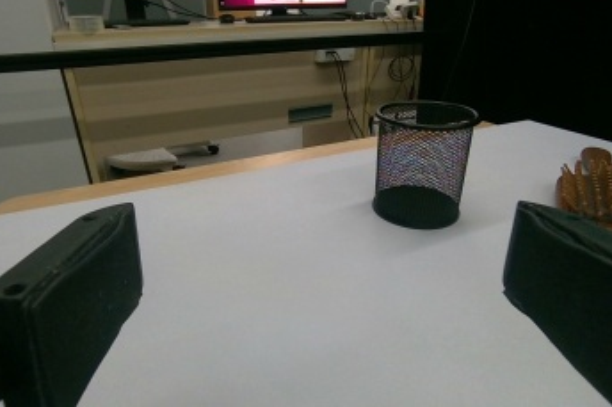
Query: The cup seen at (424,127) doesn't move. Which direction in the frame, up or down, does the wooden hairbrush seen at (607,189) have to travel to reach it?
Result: up
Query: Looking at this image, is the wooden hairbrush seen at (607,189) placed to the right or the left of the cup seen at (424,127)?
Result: right
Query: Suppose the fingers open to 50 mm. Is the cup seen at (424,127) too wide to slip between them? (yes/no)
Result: Yes.
